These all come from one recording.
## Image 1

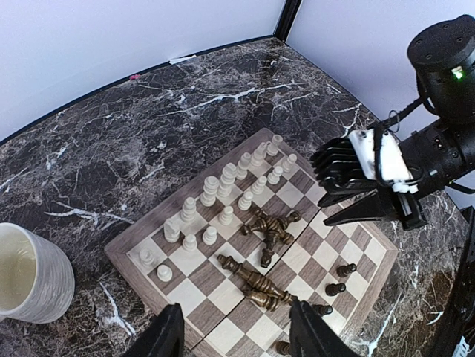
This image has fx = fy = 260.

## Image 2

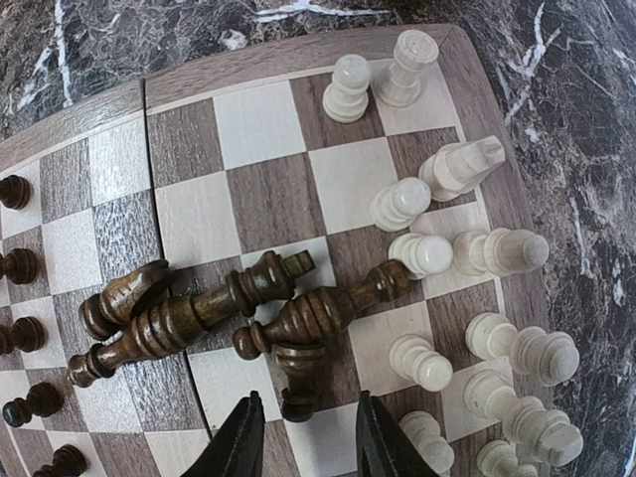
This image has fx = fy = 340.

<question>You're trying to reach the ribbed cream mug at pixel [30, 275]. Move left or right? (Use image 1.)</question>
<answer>left</answer>
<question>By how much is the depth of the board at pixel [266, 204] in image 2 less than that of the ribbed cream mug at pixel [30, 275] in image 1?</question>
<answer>0.104 m</answer>
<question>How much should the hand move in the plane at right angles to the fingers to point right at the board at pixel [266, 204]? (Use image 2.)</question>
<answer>left by 0.015 m and up by 0.048 m</answer>
